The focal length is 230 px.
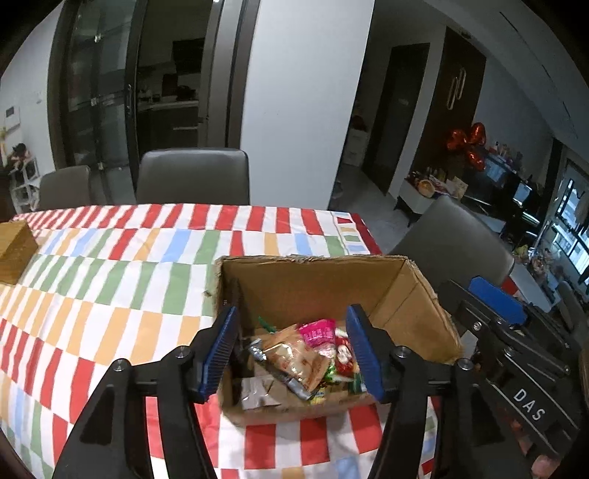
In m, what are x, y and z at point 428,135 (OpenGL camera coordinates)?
(1.416, 1.189, -1.813)

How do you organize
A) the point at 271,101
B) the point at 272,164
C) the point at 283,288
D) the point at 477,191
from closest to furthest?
the point at 283,288
the point at 271,101
the point at 272,164
the point at 477,191

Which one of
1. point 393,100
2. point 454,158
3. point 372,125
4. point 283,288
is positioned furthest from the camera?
point 372,125

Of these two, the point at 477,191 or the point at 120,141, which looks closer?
the point at 120,141

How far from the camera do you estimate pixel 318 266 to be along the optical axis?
242 mm

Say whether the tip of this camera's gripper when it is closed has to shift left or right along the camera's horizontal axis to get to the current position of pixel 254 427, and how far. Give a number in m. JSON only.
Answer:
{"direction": "left", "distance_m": 0.044}

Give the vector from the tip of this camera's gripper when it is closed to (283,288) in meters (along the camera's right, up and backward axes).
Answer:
(-0.009, -0.009, -0.125)

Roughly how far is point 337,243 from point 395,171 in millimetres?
2421

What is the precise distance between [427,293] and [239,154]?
0.607 metres

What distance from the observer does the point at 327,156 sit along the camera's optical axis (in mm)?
1259

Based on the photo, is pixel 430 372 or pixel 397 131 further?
pixel 397 131

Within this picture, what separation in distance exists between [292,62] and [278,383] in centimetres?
128.1

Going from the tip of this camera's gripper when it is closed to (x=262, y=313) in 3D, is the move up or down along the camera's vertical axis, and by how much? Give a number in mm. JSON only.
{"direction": "down", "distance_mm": 45}

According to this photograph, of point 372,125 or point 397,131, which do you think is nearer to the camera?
point 397,131

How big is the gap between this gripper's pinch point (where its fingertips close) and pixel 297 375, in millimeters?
138

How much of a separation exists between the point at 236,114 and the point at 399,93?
2.460 metres

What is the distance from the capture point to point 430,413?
23.0 cm

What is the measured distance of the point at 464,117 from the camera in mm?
1582

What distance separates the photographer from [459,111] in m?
1.536

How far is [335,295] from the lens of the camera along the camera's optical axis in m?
0.285

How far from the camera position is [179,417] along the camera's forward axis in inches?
1.87

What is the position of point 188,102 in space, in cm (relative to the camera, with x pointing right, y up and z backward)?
(-139.1, 198.9, -233.6)

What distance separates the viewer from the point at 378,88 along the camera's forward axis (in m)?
2.544

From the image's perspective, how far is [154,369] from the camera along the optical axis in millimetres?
69

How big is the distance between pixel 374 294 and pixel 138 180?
2.384 feet

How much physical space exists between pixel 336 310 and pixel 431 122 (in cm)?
240.1

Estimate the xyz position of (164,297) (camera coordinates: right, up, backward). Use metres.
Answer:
(-0.212, -0.079, -0.329)
